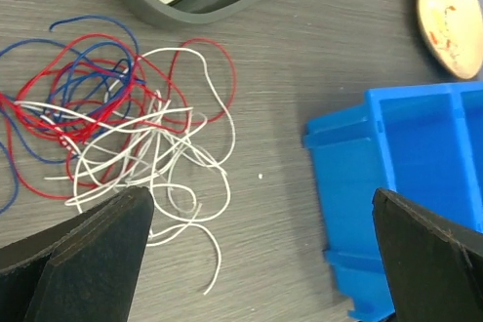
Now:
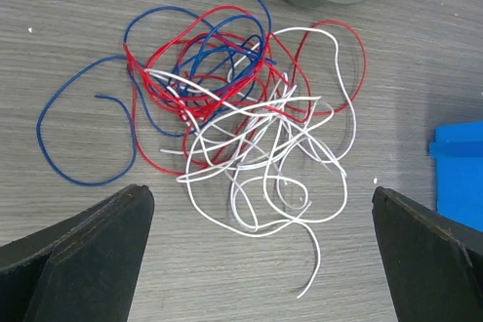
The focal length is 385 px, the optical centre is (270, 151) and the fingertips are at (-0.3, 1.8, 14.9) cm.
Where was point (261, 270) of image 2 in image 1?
[166, 276]
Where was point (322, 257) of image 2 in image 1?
[222, 253]
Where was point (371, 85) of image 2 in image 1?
[243, 92]
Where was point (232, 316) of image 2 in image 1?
out of view
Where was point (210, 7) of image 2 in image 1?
[76, 36]
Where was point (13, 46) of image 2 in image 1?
out of view
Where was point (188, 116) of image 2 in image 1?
[67, 142]
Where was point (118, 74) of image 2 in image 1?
out of view
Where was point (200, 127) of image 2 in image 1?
[81, 150]
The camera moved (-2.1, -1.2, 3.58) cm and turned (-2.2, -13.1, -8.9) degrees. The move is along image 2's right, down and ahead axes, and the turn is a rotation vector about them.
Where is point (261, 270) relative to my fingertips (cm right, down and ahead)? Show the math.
In image 1: (166, 276)
Lens distortion: small
Corrected for the turn = (166, 276) rotated by (2.2, 13.1, 8.9) degrees = (241, 245)
Disparity in y = 245 − 270 = -25 px
Pixels from centre = 245 − 151 = 94 px
Depth = (focal length × move down − pixels from centre × move ahead) / disparity = (385 × (-1.2) − 94 × 3.58) / (-25) = (-462 − 336.52) / (-25) = -798.52 / (-25) = 31.9 cm
Right of the camera = (x − centre x) × depth / focal length = (261 − 270) × 31.9 / 385 = -0.7 cm
Down from the camera = (y − centre y) × depth / focal length = (270 − 151) × 31.9 / 385 = 9.9 cm
From the fingertips = (right, down, depth) − fingertips = (-0.7, 9.9, 31.9) − (-0.3, 1.8, 14.9) = (-0.4, 8.1, 17.0) cm
Would the fingertips close on that exact spot? no
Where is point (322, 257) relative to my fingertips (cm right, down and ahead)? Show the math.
In image 1: (222, 253)
Lens distortion: small
Corrected for the turn = (222, 253) rotated by (2.2, 13.1, 8.9) degrees = (296, 235)
Disparity in x = 296 − 322 = -26 px
Pixels from centre = 296 − 270 = 26 px
Depth = (focal length × move right − pixels from centre × move ahead) / disparity = (385 × (-2.1) − 26 × 3.58) / (-26) = (-808.5 − 93.08) / (-26) = -901.58 / (-26) = 34.7 cm
Right of the camera = (x − centre x) × depth / focal length = (322 − 270) × 34.7 / 385 = 4.7 cm
Down from the camera = (y − centre y) × depth / focal length = (257 − 151) × 34.7 / 385 = 9.6 cm
From the fingertips = (right, down, depth) − fingertips = (4.7, 9.6, 34.7) − (-0.3, 1.8, 14.9) = (5.0, 7.8, 19.8) cm
Would the fingertips close on that exact spot? no
